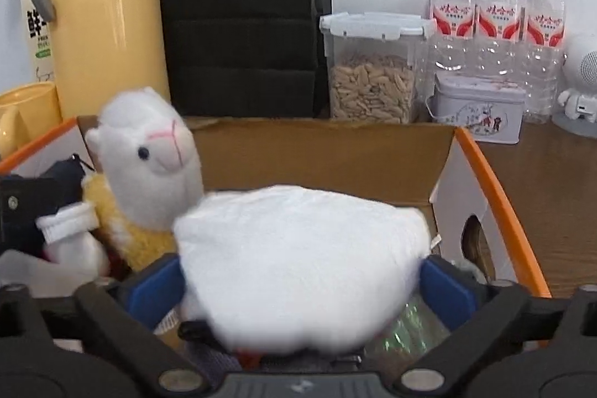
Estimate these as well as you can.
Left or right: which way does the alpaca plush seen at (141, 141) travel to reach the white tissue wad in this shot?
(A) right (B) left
(A) right

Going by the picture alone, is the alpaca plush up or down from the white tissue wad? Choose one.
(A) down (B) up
(B) up

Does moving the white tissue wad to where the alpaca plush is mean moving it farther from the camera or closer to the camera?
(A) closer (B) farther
(B) farther

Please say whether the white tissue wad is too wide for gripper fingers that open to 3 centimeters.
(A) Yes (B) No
(A) Yes

